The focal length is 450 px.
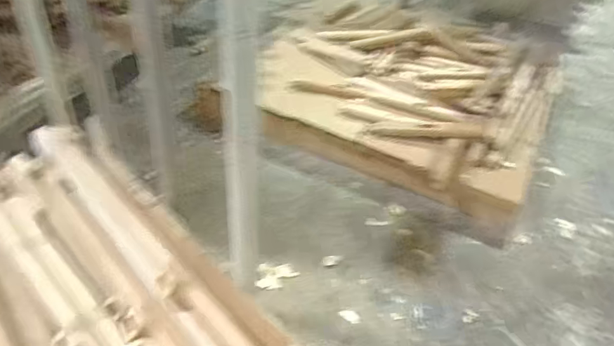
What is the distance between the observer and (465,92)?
1.26m

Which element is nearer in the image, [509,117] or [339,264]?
[339,264]

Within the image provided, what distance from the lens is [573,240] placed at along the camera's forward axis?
3.764ft

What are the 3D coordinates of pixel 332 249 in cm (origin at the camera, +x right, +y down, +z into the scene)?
(6.2, 18.4, 107.9)

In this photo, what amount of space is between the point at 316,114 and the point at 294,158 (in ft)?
0.54

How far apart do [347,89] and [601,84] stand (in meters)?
1.25

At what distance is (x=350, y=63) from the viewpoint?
57.99 inches

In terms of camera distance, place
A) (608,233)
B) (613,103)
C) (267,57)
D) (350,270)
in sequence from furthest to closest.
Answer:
(613,103)
(267,57)
(608,233)
(350,270)

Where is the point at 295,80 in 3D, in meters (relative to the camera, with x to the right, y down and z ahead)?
(-0.034, -0.284, 1.388)

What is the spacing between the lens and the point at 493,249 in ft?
3.63

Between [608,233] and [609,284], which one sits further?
[608,233]

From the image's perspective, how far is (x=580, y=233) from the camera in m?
1.17

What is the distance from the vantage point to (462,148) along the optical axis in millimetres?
1203

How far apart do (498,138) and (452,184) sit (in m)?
0.21

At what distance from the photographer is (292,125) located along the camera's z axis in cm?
118.6

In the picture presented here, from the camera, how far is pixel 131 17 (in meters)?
0.77

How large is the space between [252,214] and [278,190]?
2.362 feet

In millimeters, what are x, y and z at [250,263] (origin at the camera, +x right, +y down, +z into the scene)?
(-65, 104, 518)

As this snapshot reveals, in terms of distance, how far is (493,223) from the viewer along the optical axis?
44.64 inches

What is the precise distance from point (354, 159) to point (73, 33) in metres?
0.72

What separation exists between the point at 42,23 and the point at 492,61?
128.0 centimetres

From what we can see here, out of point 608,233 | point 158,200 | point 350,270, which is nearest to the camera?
point 158,200

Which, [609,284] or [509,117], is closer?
[609,284]
